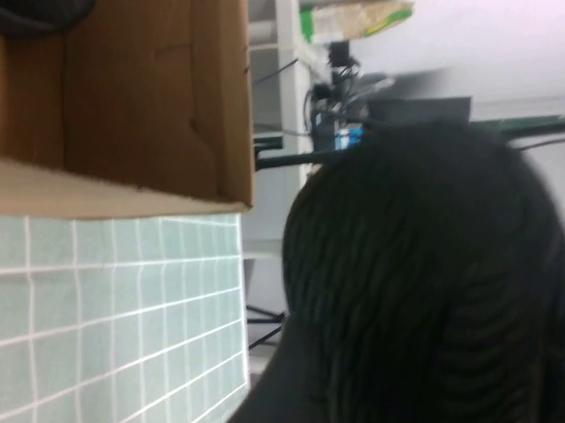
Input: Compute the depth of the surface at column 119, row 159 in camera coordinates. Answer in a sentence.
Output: The depth is 37.7 cm.
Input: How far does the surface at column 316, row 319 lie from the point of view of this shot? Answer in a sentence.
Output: That's 9.8 cm.
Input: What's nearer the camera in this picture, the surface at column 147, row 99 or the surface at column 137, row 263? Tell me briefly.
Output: Looks like the surface at column 147, row 99.
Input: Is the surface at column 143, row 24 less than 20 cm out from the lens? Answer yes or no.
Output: No.
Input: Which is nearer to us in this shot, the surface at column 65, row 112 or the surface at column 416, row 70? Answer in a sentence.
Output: I'd say the surface at column 65, row 112.
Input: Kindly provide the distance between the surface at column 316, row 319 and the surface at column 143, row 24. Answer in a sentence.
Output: It's about 32.1 cm.
